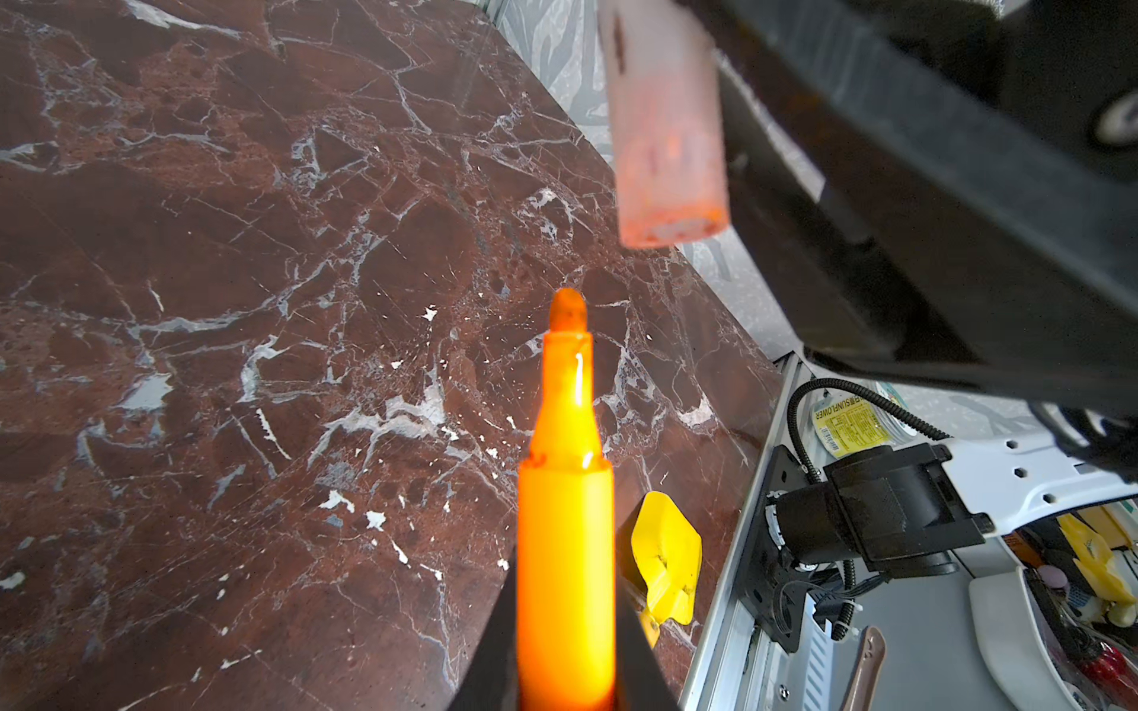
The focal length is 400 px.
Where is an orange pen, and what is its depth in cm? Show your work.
Location: (571, 660)
Endpoints: (518, 500), (613, 499)
Apparent size = √((613 - 518)² + (500 - 499)²) = 95 px
Actual size ≈ 1.5 cm
Distance from the camera = focal length · actual size / apparent size = 400 · 1.5 / 95 = 6.3 cm
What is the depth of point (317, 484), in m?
0.218
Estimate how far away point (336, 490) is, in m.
0.221
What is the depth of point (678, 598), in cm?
27.4
